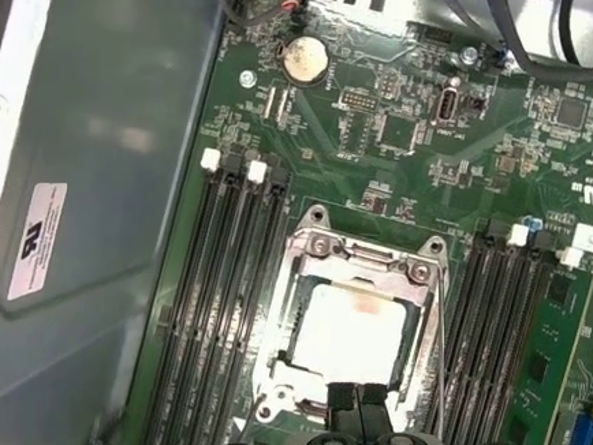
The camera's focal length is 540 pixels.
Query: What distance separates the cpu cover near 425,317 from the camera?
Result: Looks like 0.242 m.
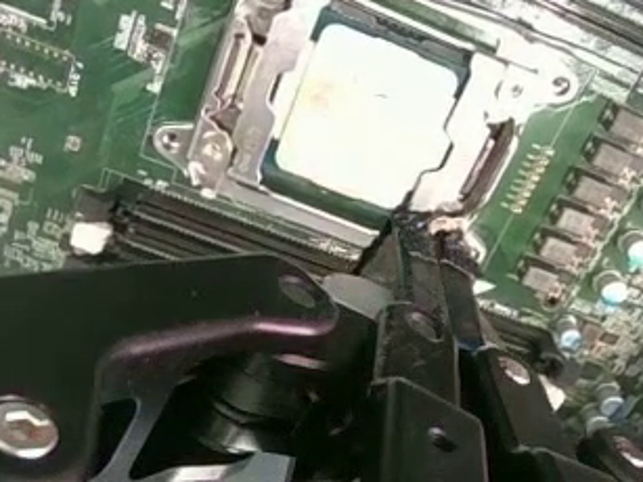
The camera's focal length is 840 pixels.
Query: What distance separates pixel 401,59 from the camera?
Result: Looks like 0.218 m.
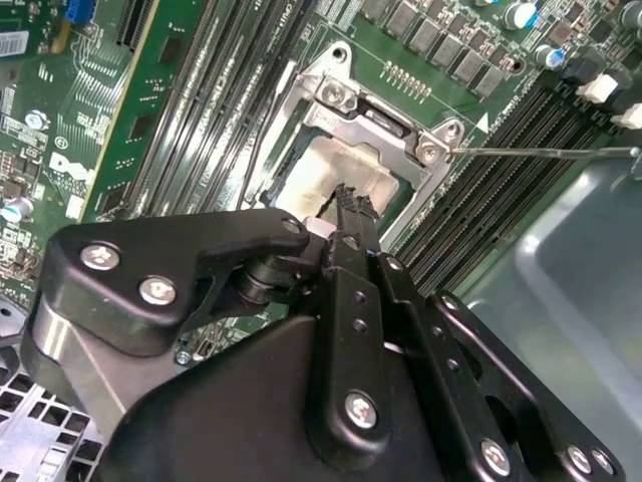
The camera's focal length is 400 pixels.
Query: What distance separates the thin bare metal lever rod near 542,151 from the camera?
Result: Looks like 0.167 m.
